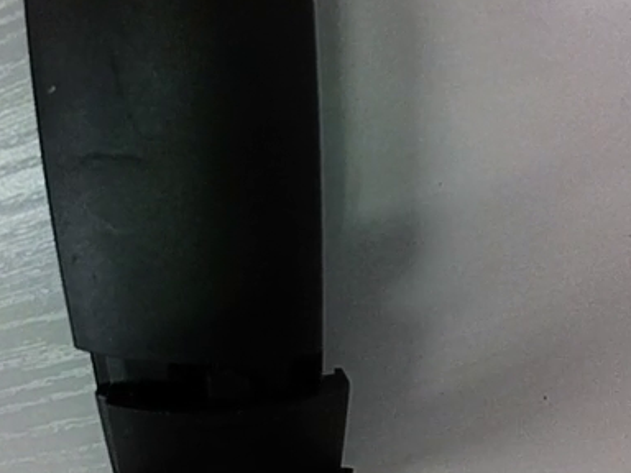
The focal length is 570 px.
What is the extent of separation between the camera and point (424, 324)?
0.315 ft

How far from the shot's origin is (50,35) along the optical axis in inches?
2.45

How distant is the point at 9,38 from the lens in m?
0.07

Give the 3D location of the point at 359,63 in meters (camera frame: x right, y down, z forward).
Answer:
(0.007, -0.025, 0.080)

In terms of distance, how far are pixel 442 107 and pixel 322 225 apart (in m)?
0.03

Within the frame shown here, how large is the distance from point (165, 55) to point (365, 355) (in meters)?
0.06

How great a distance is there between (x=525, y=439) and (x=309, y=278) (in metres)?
0.07

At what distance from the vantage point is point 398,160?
0.282 ft

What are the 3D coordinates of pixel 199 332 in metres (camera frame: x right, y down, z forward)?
(-0.016, 0.013, 0.076)

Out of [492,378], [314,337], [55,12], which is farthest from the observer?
[492,378]

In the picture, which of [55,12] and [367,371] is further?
[367,371]

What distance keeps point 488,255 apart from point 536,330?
0.02 meters

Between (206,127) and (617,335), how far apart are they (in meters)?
0.09

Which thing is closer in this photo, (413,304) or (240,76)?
(240,76)

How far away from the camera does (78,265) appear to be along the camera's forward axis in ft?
0.24

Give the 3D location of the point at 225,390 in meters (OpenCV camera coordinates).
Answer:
(-0.013, 0.022, 0.079)

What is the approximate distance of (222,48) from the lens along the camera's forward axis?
0.212 feet

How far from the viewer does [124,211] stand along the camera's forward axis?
6.9 cm

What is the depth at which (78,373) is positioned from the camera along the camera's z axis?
9.1cm

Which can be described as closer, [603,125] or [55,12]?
[55,12]

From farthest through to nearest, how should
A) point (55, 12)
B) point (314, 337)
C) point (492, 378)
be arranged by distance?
point (492, 378) > point (314, 337) > point (55, 12)

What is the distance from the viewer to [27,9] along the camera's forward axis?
6.3cm

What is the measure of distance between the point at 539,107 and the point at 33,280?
88 millimetres
